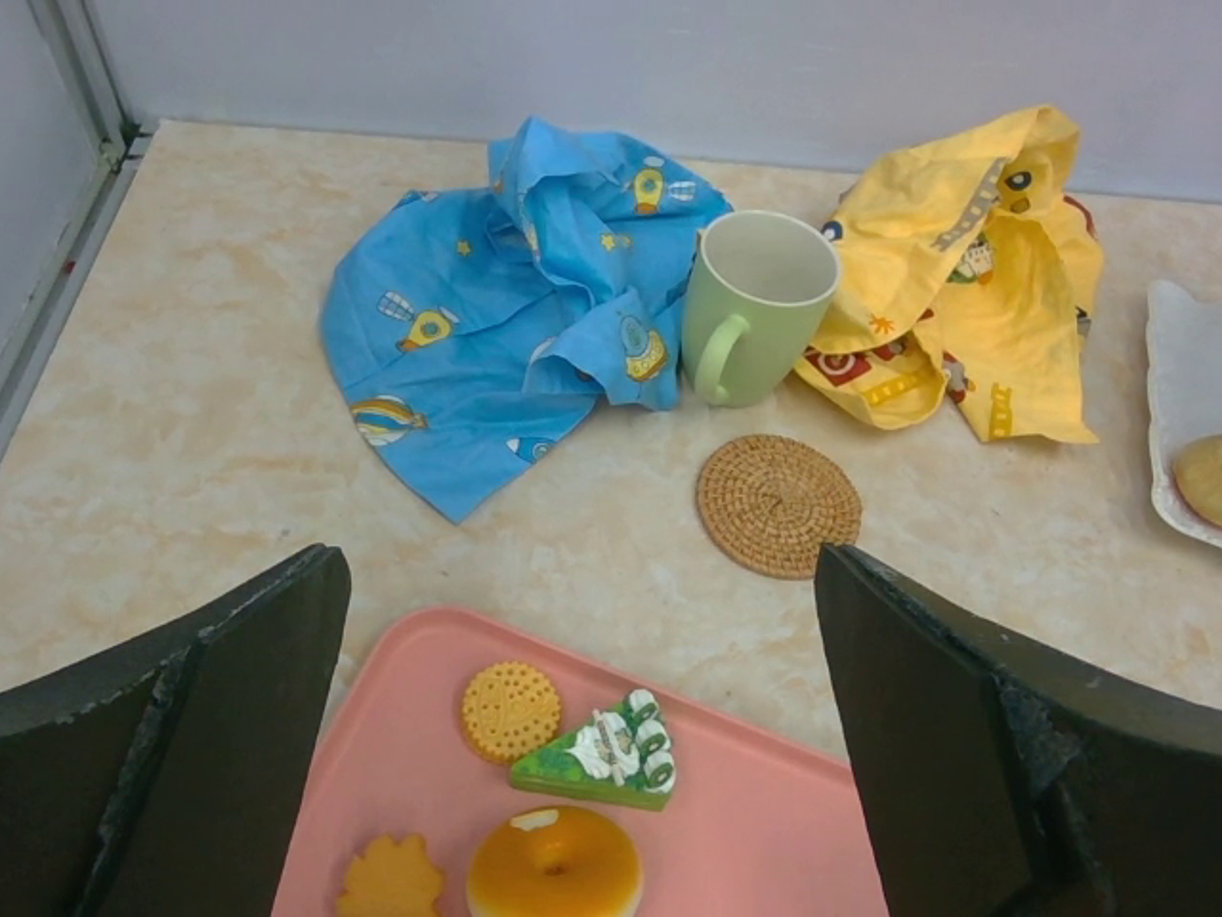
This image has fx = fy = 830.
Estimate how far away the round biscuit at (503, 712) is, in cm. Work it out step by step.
True size ≈ 4.7 cm
Edge pixels: (465, 735), (552, 683)
Apparent size = √((552 - 465)² + (735 - 683)²) = 101 px
Depth = focal length × true size / apparent size = 830 × 4.7 / 101 = 38.6 cm
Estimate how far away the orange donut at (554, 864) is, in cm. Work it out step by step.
True size ≈ 6.7 cm
Edge pixels: (472, 861), (640, 861)
Apparent size = 640 - 472 = 168 px
Depth = focal length × true size / apparent size = 830 × 6.7 / 168 = 33.1 cm
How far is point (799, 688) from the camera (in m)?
0.424
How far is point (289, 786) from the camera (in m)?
0.121
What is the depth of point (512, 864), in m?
0.323
